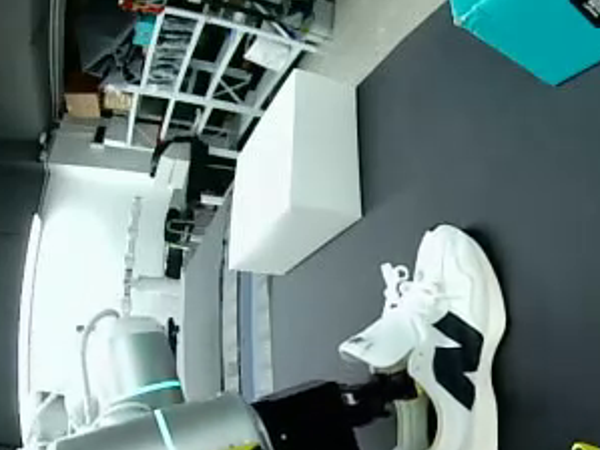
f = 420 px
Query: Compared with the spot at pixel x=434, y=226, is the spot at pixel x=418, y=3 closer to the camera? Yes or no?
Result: No
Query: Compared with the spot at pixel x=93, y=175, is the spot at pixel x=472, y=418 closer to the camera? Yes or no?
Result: Yes
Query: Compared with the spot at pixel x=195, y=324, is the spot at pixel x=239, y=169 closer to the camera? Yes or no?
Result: Yes
